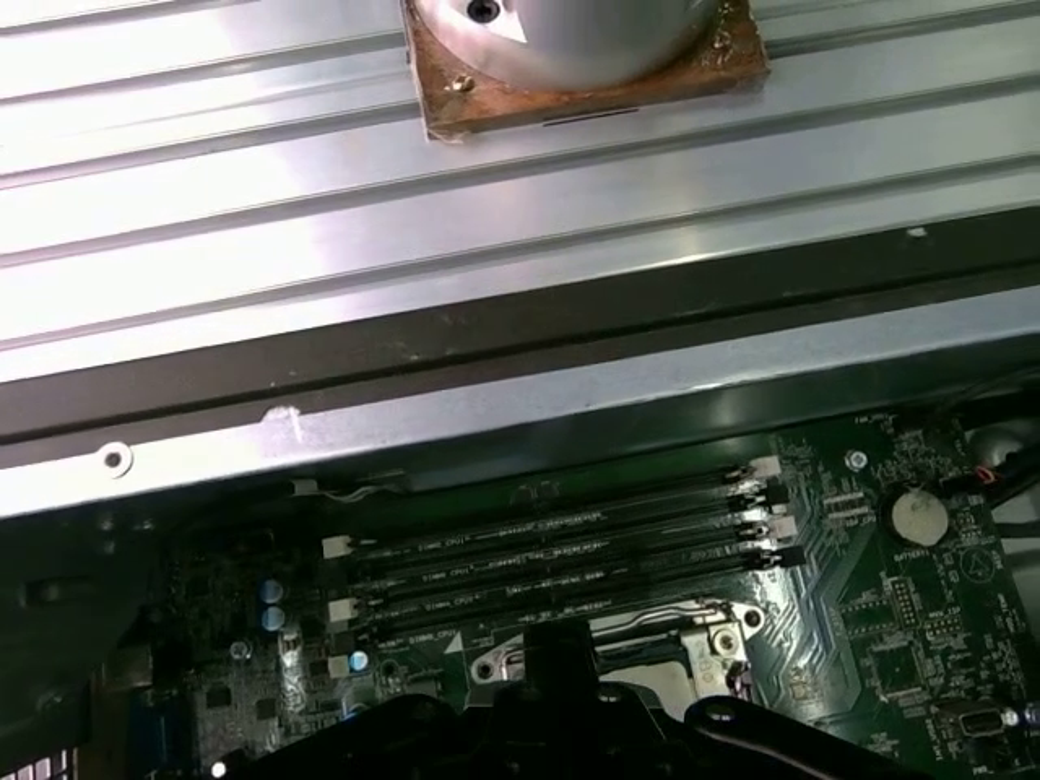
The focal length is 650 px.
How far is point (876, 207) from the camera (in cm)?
28.3
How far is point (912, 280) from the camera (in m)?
0.09
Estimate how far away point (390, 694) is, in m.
0.22
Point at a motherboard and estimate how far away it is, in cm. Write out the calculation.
Position in the image: (800, 569)
Edges: (163, 594), (1018, 596)
Span in the image = sqrt((1018 - 163)^2 + (596 - 594)^2) = 855 px
True span: about 30.6 cm
Distance = focal length * true span / span in the image = 650 * 30.6 / 855 = 23.3 cm
